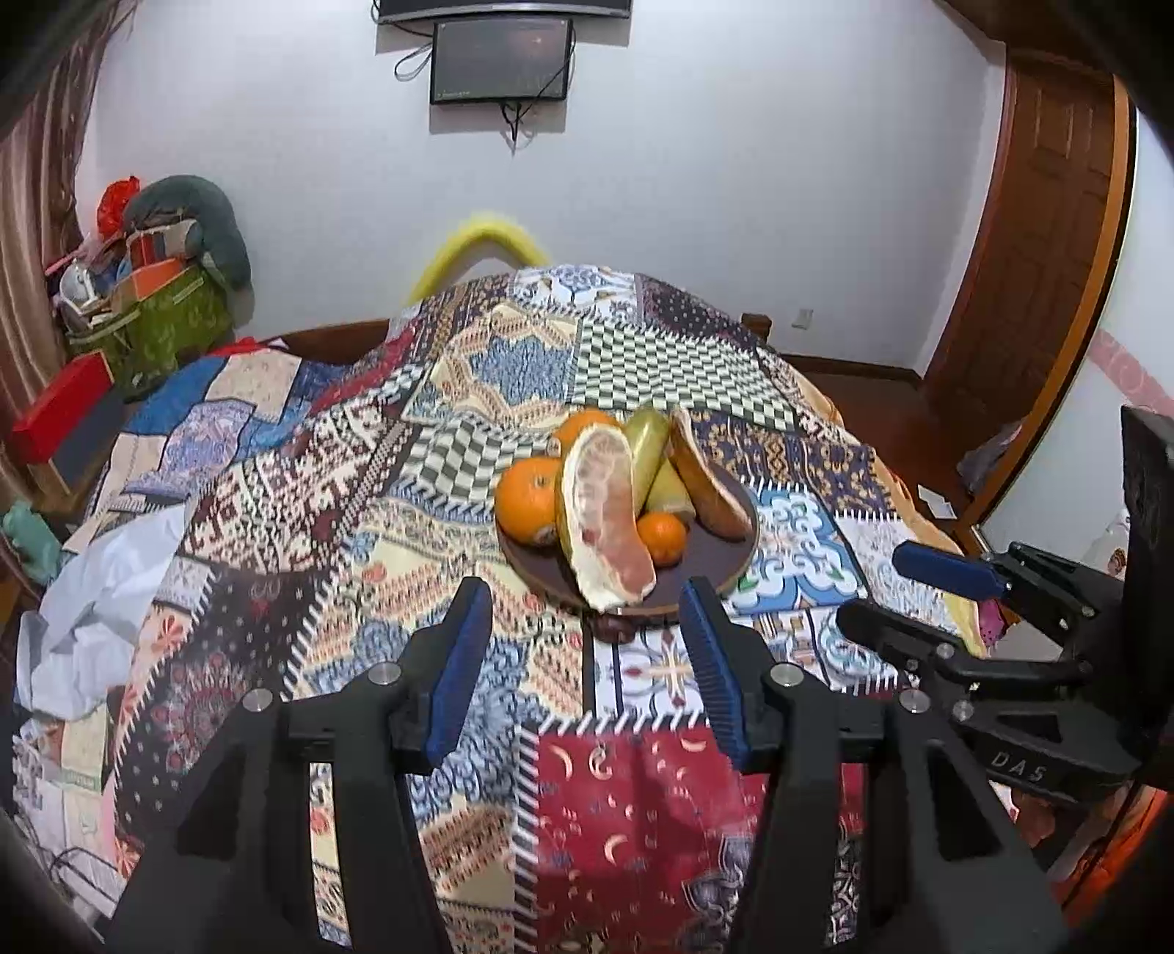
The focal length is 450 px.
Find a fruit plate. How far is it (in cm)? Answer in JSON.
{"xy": [711, 558], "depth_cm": 30.7}
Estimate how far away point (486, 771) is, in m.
0.186
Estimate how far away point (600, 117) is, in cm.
105.5
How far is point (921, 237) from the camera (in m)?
1.367
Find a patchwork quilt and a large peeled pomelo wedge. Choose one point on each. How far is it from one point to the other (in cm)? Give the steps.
Patchwork quilt: pixel (585, 816), depth: about 17.3 cm
Large peeled pomelo wedge: pixel (605, 551), depth: about 26.3 cm
Offset in the image plane: about 12.1 cm
Depth offset = 26.3 - 17.3 = 9.0 cm
Distance = sqrt(offset in the image plane^2 + depth offset^2) = sqrt(12.1^2 + 9.0^2) = 15.1 cm
